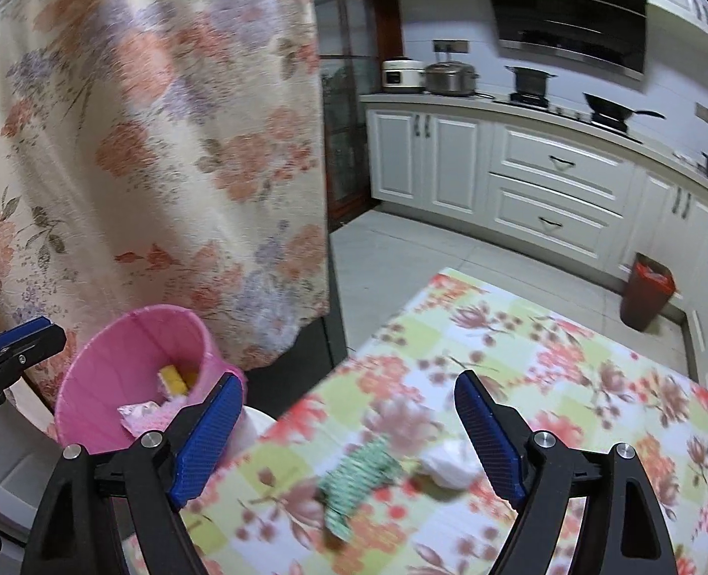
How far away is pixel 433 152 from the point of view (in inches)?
61.15

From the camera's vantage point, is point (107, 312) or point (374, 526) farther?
point (107, 312)

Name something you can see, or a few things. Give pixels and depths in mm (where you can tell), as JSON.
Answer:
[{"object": "floral table", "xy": [573, 397], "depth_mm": 276}, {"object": "white cabinets", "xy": [548, 195], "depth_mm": 1256}, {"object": "red-lined floor bin", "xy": [646, 299]}, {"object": "crumpled white tissue", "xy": [450, 462], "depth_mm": 212}, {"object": "green patterned wrapper", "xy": [355, 479], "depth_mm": 217}]

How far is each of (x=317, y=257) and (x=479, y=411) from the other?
0.58m

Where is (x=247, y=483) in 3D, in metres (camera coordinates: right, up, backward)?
(-0.103, -0.190, -0.244)

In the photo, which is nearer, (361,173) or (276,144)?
(276,144)

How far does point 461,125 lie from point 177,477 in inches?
65.96

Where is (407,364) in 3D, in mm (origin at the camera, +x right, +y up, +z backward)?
(63, -88, -348)

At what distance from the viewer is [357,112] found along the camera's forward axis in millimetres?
1886

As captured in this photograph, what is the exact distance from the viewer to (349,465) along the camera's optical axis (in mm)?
231

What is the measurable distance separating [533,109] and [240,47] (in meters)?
1.35

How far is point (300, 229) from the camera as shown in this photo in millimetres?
579

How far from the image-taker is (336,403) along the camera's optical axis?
0.32 m

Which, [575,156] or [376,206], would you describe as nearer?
[575,156]

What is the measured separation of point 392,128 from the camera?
161.7cm

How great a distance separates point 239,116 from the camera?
390 millimetres

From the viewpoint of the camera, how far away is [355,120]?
190.4 cm

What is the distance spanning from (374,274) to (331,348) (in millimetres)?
718
